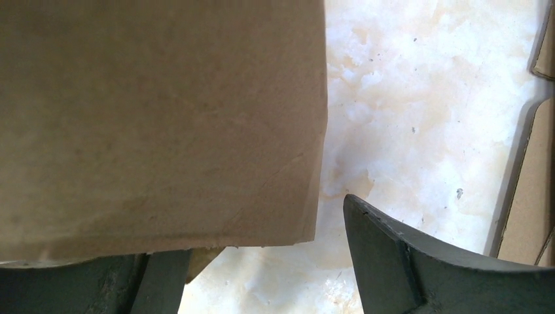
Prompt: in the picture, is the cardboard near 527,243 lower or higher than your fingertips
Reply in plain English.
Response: The cardboard near 527,243 is lower in the picture.

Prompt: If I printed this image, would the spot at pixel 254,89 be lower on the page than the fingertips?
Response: No.

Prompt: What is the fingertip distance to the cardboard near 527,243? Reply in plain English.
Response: The cardboard near 527,243 sits 14.1 cm from the gripper's fingertips.

